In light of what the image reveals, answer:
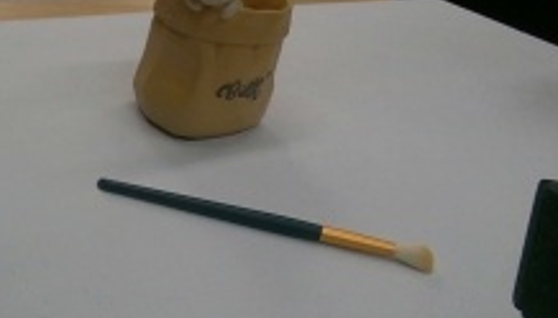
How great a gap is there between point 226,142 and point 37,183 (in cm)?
11.8

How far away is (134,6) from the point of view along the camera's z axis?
0.54m

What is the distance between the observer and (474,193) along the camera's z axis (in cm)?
35.2

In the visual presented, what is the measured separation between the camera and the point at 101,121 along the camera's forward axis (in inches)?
12.37

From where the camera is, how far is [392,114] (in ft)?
1.40

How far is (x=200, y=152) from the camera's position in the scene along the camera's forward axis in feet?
1.03

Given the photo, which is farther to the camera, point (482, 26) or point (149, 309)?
point (482, 26)

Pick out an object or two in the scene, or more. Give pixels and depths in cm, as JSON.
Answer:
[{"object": "tan pouch-shaped cup", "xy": [206, 73], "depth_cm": 29.9}, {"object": "dark-handled brush", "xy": [257, 221], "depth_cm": 26.6}]

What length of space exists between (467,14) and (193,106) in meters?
0.54

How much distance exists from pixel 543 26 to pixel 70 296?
4.128 ft

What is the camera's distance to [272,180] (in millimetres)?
308

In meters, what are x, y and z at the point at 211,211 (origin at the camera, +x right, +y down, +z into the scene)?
(-0.033, 0.025, 0.264)

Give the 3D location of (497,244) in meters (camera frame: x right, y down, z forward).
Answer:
(0.112, 0.045, 0.310)

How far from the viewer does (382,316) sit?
239 millimetres

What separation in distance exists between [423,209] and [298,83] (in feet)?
0.51

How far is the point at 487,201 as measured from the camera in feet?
1.14

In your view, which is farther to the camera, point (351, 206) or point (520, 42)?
point (520, 42)

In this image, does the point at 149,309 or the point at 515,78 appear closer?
the point at 149,309
